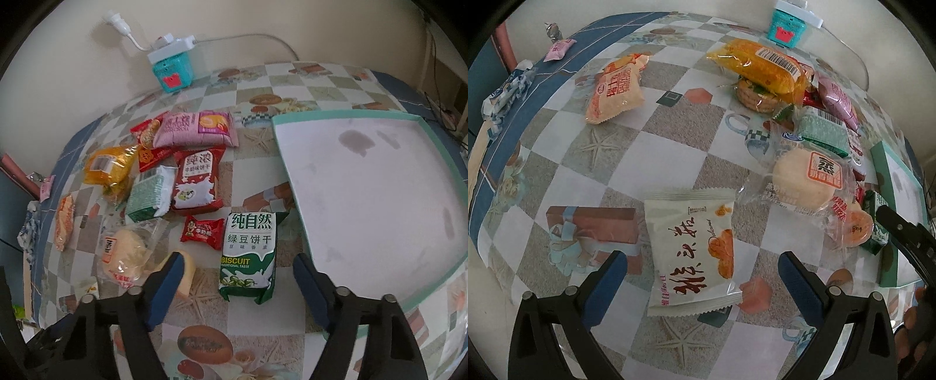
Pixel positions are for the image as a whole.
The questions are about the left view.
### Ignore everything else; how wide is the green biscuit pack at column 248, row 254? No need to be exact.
~4 cm

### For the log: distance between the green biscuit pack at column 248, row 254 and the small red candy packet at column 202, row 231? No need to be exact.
~5 cm

